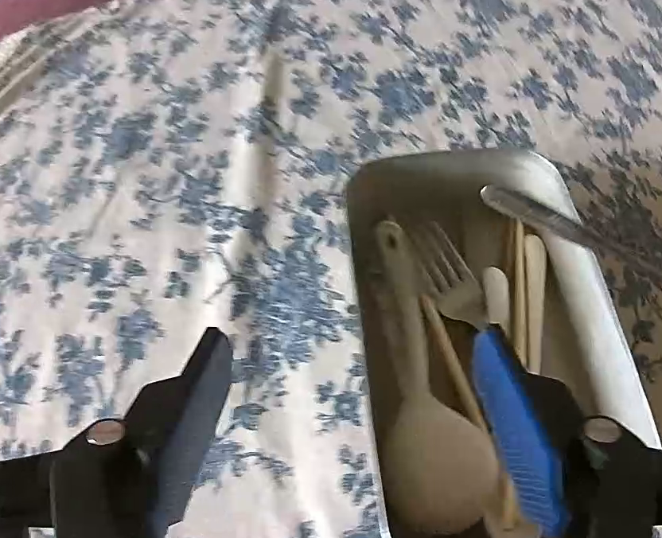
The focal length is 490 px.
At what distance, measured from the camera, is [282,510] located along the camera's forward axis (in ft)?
0.726

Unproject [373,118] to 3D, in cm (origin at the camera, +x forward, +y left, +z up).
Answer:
(35.9, -3.2, 11.4)

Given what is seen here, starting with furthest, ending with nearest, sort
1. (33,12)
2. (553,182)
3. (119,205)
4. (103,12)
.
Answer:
(33,12)
(103,12)
(119,205)
(553,182)

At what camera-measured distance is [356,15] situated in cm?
44.4

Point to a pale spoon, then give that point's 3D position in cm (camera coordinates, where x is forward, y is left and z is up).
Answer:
(427, 434), at (20.6, -4.2, -7.4)

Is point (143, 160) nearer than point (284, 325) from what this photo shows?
No

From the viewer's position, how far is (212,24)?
1.505ft

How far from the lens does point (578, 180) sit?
0.314m

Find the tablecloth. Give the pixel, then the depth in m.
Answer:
(117,188), 0.341 m

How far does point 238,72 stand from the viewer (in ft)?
1.329

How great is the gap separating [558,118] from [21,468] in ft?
1.304

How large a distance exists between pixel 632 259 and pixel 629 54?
0.262 m

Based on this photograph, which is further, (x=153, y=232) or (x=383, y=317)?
(x=153, y=232)

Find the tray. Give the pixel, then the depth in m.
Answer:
[604, 309], 0.209 m

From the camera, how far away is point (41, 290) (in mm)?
298

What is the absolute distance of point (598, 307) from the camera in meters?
0.216

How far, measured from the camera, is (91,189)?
34.4 cm

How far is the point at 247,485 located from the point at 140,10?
1.720 feet

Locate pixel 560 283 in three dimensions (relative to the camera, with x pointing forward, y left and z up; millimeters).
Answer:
(264, -133, -11)

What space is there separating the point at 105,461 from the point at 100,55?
0.501 m
